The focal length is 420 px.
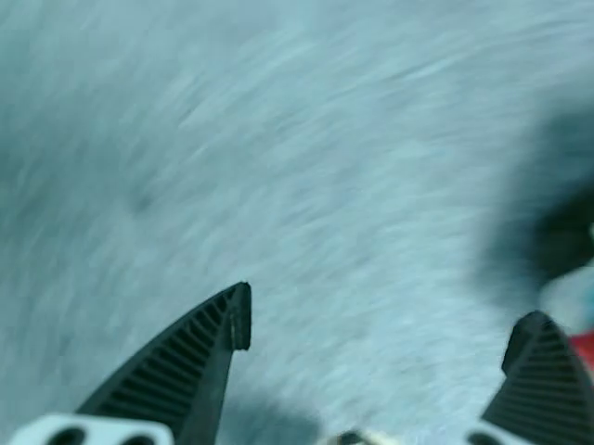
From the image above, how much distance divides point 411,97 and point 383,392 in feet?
0.603

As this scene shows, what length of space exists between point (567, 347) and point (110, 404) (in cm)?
9.6

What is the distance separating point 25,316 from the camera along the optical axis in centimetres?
27.3

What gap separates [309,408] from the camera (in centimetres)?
27.7

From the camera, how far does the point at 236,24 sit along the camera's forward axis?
235 millimetres

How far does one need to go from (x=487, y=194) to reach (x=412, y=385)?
12.9cm

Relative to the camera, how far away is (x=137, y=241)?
0.854 feet

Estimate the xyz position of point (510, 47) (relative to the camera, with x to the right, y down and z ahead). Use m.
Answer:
(0.120, -0.093, 0.231)

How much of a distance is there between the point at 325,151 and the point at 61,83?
0.516 ft

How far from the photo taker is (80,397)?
282 mm

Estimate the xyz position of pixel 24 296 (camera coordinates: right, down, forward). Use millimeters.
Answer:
(-170, 51, 270)

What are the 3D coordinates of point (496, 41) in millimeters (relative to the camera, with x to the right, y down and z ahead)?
(112, -96, 231)

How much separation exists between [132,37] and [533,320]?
0.237m

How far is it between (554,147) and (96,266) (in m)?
0.281

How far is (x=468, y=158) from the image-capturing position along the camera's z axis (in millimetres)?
243

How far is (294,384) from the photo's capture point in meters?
0.274

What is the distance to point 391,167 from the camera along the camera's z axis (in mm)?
246

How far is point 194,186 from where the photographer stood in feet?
0.828
